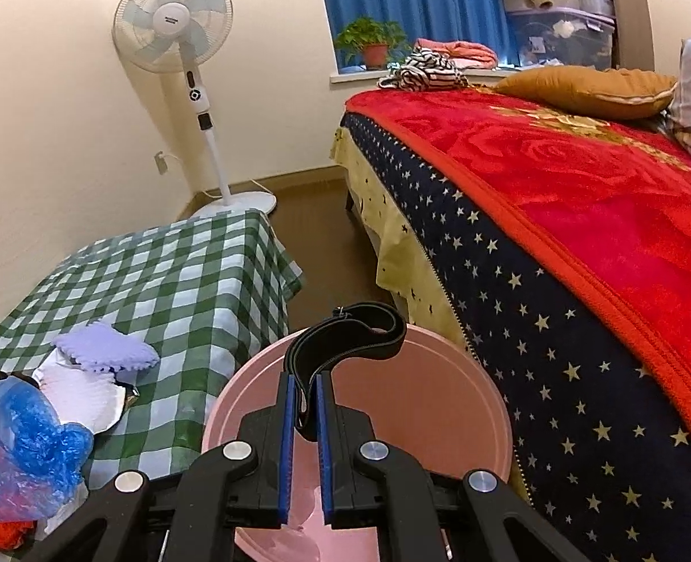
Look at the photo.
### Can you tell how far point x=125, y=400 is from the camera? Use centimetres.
27.4 cm

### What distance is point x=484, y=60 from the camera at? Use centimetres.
138.6 cm

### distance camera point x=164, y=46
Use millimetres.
927 mm

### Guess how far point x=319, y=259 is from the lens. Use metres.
1.144 m

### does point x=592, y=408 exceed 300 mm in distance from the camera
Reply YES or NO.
NO

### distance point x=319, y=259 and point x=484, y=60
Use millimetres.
1309 mm

